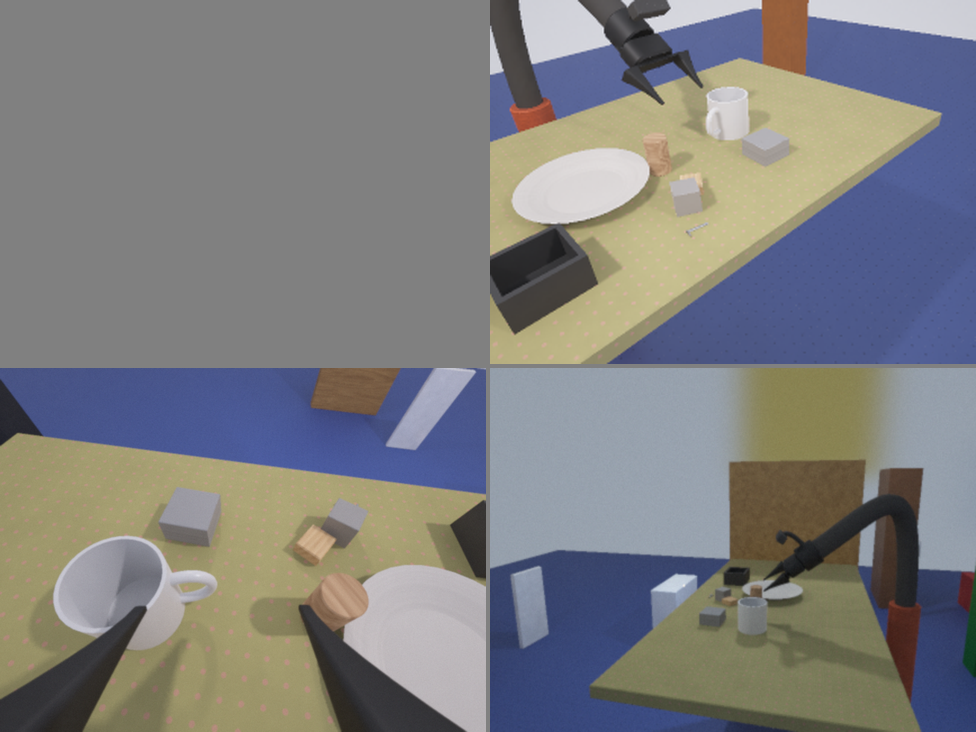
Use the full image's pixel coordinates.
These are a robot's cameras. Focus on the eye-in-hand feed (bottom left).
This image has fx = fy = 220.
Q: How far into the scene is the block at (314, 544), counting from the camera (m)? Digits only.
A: 0.258
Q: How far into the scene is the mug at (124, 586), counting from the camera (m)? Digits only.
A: 0.231
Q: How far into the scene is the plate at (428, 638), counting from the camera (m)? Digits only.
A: 0.218
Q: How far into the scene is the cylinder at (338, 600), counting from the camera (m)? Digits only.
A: 0.172
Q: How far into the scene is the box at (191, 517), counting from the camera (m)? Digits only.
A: 0.251
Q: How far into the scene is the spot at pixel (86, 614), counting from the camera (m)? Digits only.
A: 0.178
